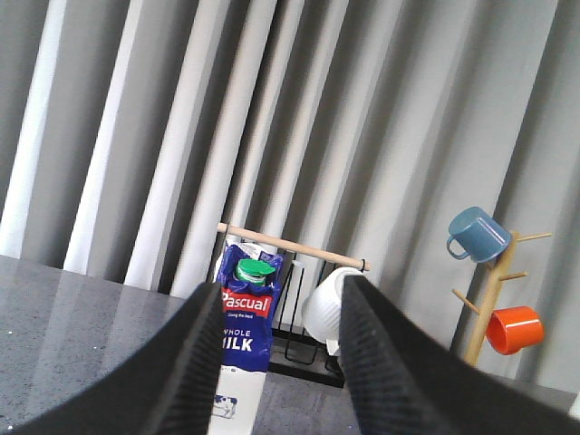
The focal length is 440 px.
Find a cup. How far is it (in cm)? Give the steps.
Pixel: (484, 239)
Edge pixels: (452, 220), (495, 256)
Apparent size = √((495 - 452)² + (256 - 220)²) = 56 px
Physical size ≈ 9.3 cm
Distance from the camera = focal length · physical size / apparent size = 440 · 9.3 / 56 = 73.1 cm
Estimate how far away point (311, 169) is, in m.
0.86
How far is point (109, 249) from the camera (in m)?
0.80
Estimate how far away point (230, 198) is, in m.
0.83
